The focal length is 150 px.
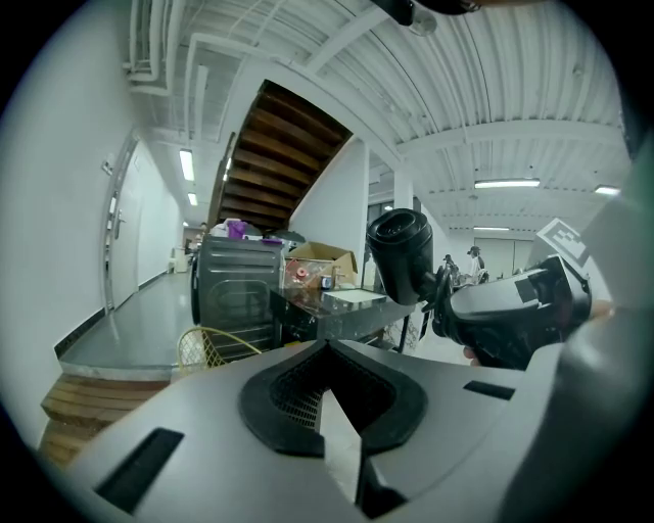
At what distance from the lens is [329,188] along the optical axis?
84.16 inches

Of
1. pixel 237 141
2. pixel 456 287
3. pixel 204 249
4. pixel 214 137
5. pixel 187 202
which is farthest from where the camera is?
pixel 187 202

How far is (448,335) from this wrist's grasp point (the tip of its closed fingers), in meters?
0.11

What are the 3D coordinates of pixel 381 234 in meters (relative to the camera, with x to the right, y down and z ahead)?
(0.057, -0.029, 0.152)

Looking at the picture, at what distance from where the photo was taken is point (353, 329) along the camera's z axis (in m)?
0.64

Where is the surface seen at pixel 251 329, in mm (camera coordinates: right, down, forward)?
(-508, 457, 950)

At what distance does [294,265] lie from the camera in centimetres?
105.6

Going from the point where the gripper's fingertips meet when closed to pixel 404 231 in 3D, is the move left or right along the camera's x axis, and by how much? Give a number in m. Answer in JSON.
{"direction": "right", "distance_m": 0.068}

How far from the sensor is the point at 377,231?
15.8 cm

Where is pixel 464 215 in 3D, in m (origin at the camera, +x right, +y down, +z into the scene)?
(4.422, -1.537, 3.845)

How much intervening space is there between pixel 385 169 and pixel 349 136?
2.39m

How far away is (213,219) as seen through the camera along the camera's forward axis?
2.14m

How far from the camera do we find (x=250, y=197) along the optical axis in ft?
7.07

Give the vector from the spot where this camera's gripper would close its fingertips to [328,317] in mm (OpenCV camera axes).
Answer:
(1, 145, 434)

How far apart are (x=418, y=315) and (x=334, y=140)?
2.48 meters

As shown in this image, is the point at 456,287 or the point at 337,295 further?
the point at 337,295

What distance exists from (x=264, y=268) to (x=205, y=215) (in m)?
4.14

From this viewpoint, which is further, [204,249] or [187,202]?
[187,202]

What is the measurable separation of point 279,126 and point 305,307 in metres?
2.00

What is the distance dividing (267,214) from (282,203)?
1.102 feet

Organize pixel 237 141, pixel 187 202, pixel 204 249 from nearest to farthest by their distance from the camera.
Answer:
pixel 204 249, pixel 237 141, pixel 187 202

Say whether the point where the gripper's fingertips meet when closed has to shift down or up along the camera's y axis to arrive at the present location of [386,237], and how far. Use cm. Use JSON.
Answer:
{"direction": "up", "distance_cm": 7.9}

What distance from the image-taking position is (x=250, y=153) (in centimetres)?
164.9

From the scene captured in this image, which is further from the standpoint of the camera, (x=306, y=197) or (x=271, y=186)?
(x=306, y=197)

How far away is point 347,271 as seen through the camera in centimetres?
127.1

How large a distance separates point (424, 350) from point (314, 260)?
188.4 centimetres

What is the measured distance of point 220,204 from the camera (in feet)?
6.69
